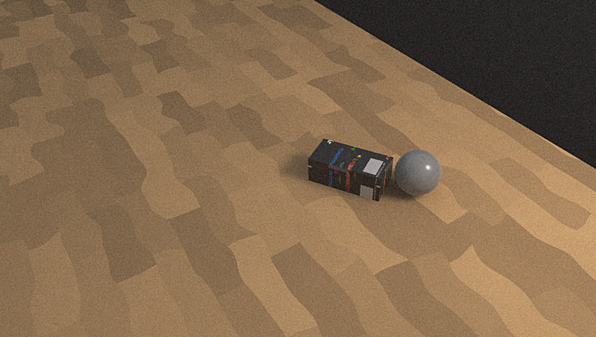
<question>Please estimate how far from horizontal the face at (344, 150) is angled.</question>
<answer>Around 0 deg</answer>
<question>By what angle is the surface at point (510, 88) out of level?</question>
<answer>Around 90 deg</answer>
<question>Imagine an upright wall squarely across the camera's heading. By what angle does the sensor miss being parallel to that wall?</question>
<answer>Around 39 deg</answer>
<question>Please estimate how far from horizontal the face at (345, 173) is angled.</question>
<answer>Around 90 deg</answer>
